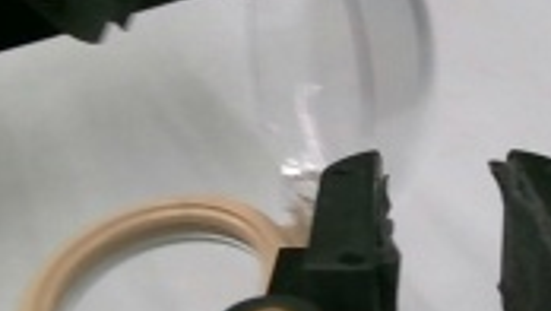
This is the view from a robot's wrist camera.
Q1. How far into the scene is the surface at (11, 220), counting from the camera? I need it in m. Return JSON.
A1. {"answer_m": 0.382}

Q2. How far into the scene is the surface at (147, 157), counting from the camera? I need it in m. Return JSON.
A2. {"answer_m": 0.410}

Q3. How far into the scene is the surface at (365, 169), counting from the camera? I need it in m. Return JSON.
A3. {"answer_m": 0.101}

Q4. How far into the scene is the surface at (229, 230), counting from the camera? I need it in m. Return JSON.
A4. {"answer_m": 0.223}

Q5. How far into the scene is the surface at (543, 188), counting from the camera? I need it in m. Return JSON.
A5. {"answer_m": 0.087}

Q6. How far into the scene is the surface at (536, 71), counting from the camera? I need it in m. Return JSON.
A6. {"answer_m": 0.428}

